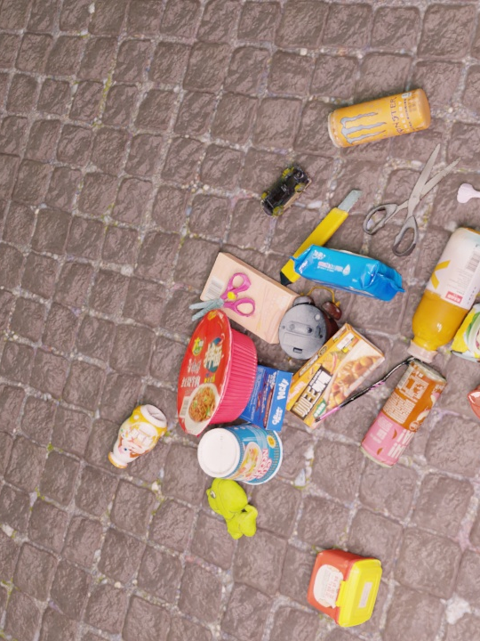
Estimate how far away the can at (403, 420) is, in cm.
113.1
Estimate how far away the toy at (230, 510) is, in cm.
124.1
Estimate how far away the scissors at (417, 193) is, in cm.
119.4
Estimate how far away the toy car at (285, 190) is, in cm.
127.5
